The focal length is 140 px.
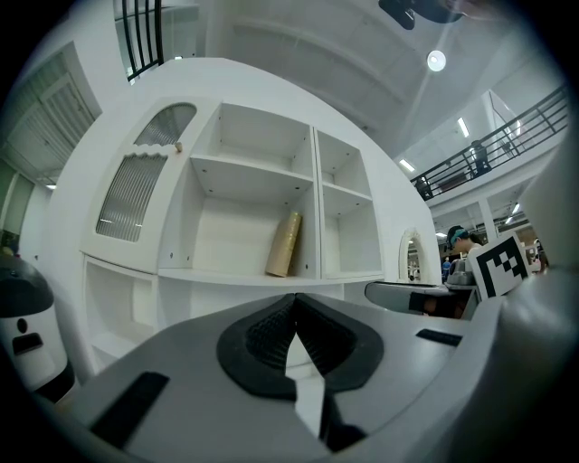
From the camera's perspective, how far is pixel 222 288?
464mm

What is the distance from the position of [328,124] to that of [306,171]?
99.1 centimetres

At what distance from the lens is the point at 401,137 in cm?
364.4

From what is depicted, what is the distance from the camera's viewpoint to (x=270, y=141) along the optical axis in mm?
606

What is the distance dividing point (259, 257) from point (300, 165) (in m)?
0.438

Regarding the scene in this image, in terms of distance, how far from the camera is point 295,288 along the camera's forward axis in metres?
0.560

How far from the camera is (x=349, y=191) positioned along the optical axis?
0.486m

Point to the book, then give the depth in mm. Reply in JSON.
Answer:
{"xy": [284, 245], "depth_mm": 433}

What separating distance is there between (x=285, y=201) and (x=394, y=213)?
1.148m

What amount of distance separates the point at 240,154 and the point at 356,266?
2.582 ft

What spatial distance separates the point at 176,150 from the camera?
284mm

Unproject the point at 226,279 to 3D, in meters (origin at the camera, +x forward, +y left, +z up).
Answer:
(0.274, 0.141, -0.110)

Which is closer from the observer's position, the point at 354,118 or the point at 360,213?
the point at 360,213

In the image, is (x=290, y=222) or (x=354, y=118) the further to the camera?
(x=354, y=118)

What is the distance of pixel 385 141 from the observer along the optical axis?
3777 millimetres

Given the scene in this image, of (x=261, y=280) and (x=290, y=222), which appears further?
(x=290, y=222)

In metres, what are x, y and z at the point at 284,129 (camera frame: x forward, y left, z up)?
(0.543, 0.030, 0.460)

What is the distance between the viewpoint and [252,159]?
0.645 metres
